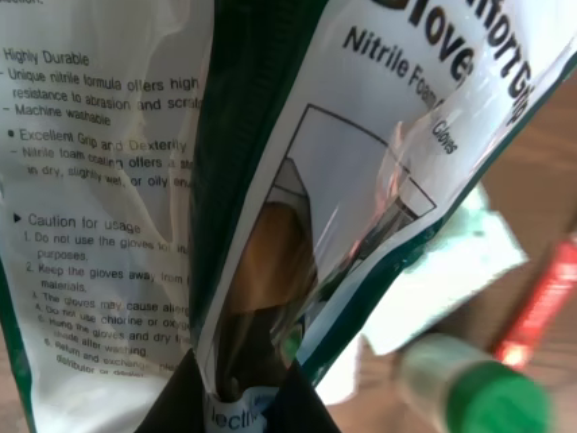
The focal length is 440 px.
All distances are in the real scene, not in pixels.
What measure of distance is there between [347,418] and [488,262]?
16.6 cm

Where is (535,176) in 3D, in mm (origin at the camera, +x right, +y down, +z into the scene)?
(206, -34, 392)

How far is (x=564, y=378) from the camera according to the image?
1.388ft

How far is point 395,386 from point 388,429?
0.122 feet

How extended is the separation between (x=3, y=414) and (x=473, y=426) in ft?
1.028

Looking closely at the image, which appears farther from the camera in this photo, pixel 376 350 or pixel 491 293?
pixel 491 293

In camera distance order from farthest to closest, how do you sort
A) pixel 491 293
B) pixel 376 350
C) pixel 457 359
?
pixel 491 293 > pixel 376 350 > pixel 457 359

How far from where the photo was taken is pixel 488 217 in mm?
354

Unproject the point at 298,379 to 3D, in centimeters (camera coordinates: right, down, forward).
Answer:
(0.2, 2.8, 7.6)

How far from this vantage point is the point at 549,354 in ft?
1.363

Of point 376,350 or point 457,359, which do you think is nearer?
point 457,359

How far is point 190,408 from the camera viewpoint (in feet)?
0.218

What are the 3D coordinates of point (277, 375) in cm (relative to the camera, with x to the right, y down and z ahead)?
(-0.2, 2.7, 7.5)

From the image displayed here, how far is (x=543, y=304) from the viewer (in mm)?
394

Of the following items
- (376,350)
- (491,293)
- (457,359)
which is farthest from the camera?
(491,293)

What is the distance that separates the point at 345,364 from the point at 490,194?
0.197 meters

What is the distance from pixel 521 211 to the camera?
39.1 centimetres

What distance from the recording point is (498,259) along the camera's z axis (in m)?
0.359

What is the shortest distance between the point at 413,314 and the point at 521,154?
0.166 m

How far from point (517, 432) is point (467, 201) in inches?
6.22

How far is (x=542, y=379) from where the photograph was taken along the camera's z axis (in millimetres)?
416

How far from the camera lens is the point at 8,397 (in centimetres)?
28.0
